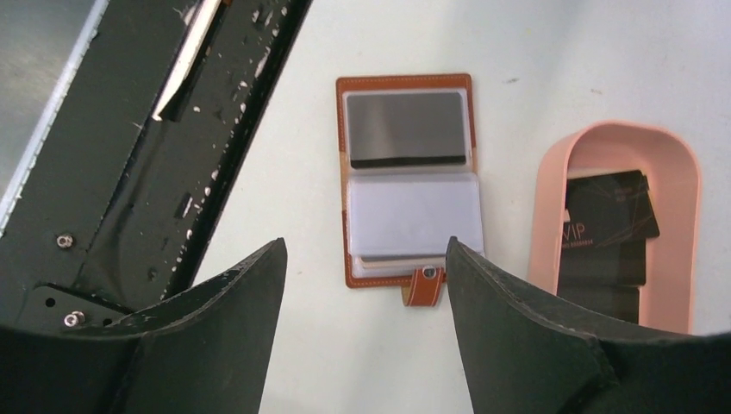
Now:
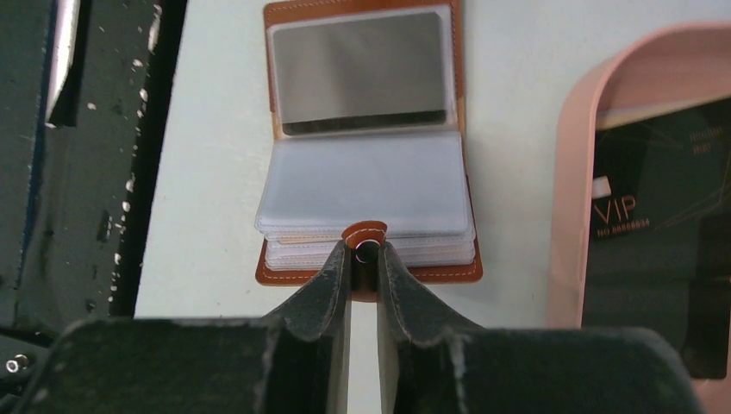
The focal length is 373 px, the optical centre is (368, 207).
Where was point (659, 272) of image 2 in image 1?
[597, 278]
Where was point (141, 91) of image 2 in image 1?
[242, 105]
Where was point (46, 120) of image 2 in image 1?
[156, 114]
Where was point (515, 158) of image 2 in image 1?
[508, 192]
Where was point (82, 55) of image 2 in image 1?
[197, 71]
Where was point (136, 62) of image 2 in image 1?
[242, 83]
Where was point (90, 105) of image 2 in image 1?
[196, 108]
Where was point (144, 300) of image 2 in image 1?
[204, 273]
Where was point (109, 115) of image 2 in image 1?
[209, 117]
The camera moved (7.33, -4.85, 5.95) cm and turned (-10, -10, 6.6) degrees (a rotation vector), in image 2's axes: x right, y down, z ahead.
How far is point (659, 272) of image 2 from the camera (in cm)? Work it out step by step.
In image 1: (597, 278)
Lens distortion: small
Without the rotation = (597, 278) rotated by (10, 10, -6.6) degrees = (699, 183)
Disparity in y = 183 - 272 = -89 px
Pixels from centre = 183 - 207 = -24 px
Depth = (focal length × move down - pixels from centre × move ahead) / disparity = (373 × (-4.85) - (-24) × 5.95) / (-89) = (-1809.05 - (-142.8)) / (-89) = -1666.25 / (-89) = 18.7 cm
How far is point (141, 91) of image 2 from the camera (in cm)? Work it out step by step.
In image 1: (242, 105)
Lens distortion: small
Without the rotation = (242, 105) rotated by (10, 10, -6.6) degrees = (291, 50)
Disparity in x = 291 - 141 = 150 px
Pixels from centre = 291 - 368 = -77 px
Depth = (focal length × move right - pixels from centre × move ahead) / disparity = (373 × 7.33 - (-77) × 5.95) / 150 = (2734.09 - (-458.15)) / 150 = 3192.24 / 150 = 21.3 cm
